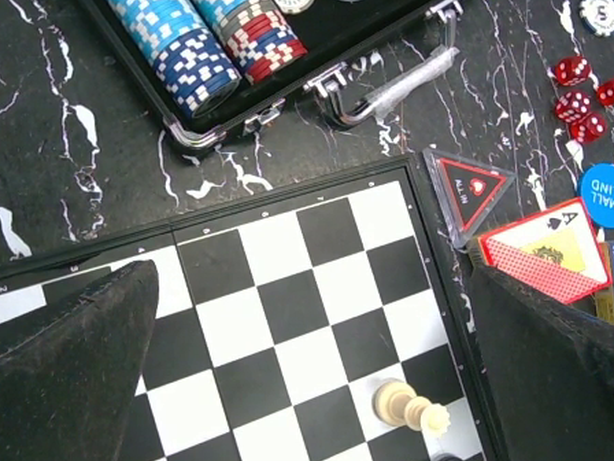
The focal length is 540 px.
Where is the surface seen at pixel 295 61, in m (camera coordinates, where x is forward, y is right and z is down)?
(0.311, -0.007, -0.099)

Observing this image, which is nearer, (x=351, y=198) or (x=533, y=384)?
(x=533, y=384)

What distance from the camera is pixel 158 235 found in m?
0.30

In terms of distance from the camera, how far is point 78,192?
0.31 metres

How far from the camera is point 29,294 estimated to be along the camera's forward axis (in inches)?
11.11

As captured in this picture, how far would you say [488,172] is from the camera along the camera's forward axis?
0.37 meters

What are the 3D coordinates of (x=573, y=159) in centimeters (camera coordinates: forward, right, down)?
(40.4, 20.5, -5.4)

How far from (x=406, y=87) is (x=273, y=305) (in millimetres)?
173

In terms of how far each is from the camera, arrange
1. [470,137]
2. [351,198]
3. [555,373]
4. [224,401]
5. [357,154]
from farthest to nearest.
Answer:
[470,137]
[357,154]
[351,198]
[224,401]
[555,373]

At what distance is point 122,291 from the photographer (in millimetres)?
127

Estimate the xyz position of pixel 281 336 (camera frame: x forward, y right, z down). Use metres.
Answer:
(0.312, -0.014, 0.061)

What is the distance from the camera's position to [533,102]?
1.315ft

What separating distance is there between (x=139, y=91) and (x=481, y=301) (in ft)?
0.86

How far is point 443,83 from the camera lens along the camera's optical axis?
383 mm

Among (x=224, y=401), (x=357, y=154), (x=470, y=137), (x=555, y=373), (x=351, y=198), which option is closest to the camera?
(x=555, y=373)

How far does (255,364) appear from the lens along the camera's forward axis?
307 mm

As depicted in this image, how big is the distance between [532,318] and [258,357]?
220 millimetres

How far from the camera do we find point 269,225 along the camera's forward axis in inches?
12.51

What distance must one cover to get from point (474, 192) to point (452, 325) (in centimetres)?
9.4

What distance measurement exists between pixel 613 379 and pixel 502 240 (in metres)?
0.29

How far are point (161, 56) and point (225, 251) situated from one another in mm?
114

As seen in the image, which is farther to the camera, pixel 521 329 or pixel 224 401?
pixel 224 401

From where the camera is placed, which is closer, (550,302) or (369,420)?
(550,302)
